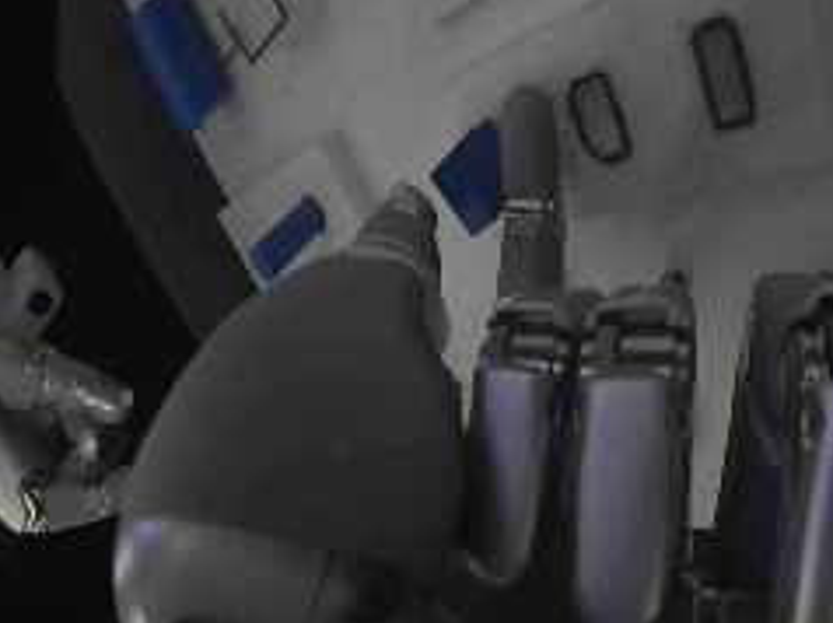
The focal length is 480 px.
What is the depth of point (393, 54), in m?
0.178
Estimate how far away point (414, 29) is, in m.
0.166
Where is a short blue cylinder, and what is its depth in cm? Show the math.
Location: (180, 64)
Opposite edges: (151, 0), (207, 117)
Span in pixels = sqrt((207 - 151)^2 + (117 - 0)^2) = 130 px
Real span: about 6.1 cm
Distance from the camera = focal length * real span / span in pixels = 480 * 6.1 / 130 = 22.5 cm
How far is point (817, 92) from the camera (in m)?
0.095
